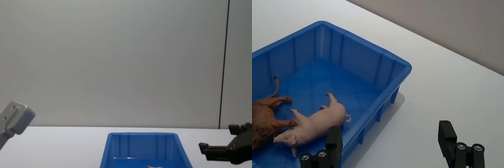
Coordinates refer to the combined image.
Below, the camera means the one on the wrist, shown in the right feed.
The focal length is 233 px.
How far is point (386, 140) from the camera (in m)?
0.326
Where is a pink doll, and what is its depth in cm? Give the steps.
Pixel: (317, 125)
Opposite edges: (277, 142), (339, 102)
Size in pixels = sqrt((339 - 277)**2 + (142 - 102)**2) = 74 px
Actual size ~ 8.9 cm
Distance = focal length * actual size / size in pixels = 233 * 8.9 / 74 = 28.0 cm
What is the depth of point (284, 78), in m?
0.361
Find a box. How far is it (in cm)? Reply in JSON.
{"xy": [367, 50], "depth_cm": 36.8}
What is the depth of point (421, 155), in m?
0.320
